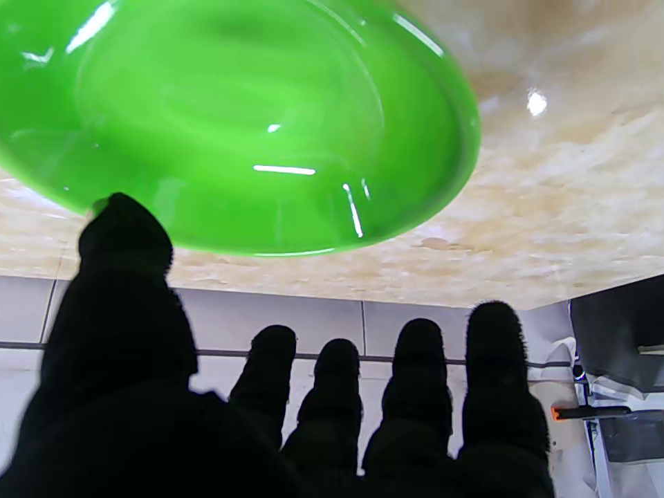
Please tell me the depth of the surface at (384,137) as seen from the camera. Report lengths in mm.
~184 millimeters
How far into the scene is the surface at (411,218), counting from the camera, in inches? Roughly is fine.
~7 inches
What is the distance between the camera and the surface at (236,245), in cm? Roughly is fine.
~21 centimeters
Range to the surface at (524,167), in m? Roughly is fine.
~0.23 meters
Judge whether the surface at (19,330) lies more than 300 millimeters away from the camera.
yes
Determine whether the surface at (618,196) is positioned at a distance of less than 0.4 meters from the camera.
yes
